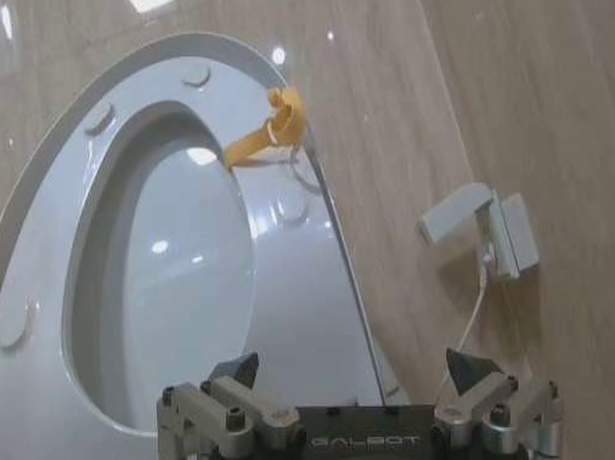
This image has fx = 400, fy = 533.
Along the camera's viewing axis, the small white wall box at x=487, y=230 is 0.594 metres out.
From the upright toilet lid at x=299, y=262 to the small white wall box at x=487, y=230 it is 0.365 metres.
The range offset of the spot at x=558, y=226 beyond the upright toilet lid at x=299, y=262 is 0.111 metres.
The spot at x=69, y=328 and the spot at x=444, y=97 differ in depth, and the closer of them is the spot at x=69, y=328.
